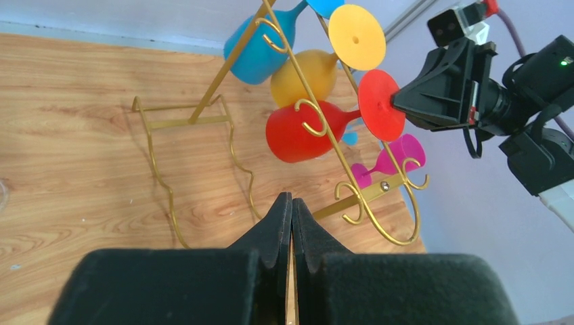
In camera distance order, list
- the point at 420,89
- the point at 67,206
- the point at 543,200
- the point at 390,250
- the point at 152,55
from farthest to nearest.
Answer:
the point at 390,250, the point at 152,55, the point at 67,206, the point at 543,200, the point at 420,89

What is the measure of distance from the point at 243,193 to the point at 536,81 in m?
0.461

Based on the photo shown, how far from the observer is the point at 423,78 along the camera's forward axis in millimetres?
318

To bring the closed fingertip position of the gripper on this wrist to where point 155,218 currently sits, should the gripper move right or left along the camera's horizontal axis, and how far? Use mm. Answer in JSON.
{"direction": "left", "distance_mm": 212}

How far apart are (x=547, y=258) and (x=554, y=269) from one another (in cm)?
2.5

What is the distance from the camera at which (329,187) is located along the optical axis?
689 mm

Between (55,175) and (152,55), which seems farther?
(152,55)

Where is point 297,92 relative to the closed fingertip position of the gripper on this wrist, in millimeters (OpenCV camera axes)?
(7, -109, 214)

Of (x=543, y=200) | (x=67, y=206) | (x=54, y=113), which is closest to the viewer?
(x=543, y=200)

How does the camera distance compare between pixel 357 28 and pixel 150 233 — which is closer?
pixel 357 28

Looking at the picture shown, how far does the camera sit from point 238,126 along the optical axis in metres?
0.609

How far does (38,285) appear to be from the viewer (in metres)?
0.350

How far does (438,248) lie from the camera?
85.7cm

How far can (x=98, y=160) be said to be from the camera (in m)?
0.437

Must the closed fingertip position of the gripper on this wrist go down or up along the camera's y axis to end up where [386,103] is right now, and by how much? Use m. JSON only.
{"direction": "up", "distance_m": 0.083}

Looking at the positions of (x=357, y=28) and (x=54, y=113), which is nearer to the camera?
(x=357, y=28)

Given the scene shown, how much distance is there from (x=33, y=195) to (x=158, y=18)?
36.9 cm

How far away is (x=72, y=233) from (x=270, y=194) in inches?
12.73

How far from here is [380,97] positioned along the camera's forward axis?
29.8cm

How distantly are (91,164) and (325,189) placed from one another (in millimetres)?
455

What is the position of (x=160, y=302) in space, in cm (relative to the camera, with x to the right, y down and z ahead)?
(-1.4, 1.4, 3.0)

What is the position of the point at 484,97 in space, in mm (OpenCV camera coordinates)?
(213, -75, 320)

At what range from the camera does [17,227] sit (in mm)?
359

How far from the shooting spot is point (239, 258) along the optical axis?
0.034 meters

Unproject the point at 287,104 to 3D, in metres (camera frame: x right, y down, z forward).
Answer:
(-0.006, -0.079, 0.378)

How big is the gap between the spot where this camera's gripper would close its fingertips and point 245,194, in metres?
0.418

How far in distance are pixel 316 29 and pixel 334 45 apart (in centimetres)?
50.1
